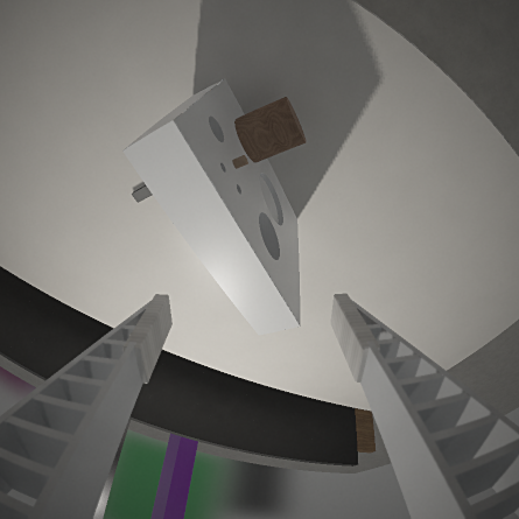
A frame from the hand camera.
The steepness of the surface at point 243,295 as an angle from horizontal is 0°.
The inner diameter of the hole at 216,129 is 0.8 in.
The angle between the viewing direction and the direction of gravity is 41°.
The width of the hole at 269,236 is 1.5 in.
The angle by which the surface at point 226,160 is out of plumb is 1°.
